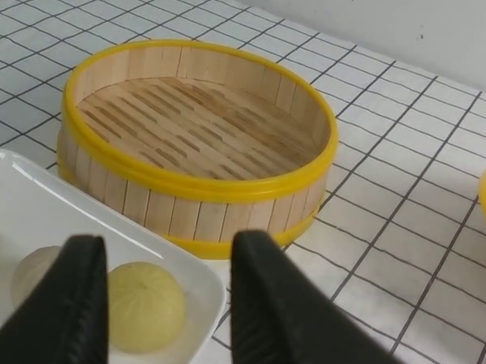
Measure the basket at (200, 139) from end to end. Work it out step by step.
Actual span ~ 22.3 cm
Edges: (70, 77), (321, 202)
Span in the image = sqrt((321 - 70)**2 + (202 - 77)**2) = 280 px
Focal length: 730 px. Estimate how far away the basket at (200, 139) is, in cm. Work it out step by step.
Depth = focal length * actual span / span in the image = 730 * 22.3 / 280 = 58.1 cm
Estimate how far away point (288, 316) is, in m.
0.09
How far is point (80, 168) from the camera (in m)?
0.55
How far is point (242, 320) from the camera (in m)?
0.11
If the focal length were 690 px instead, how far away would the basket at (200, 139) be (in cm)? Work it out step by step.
Depth = focal length * actual span / span in the image = 690 * 22.3 / 280 = 55.0 cm
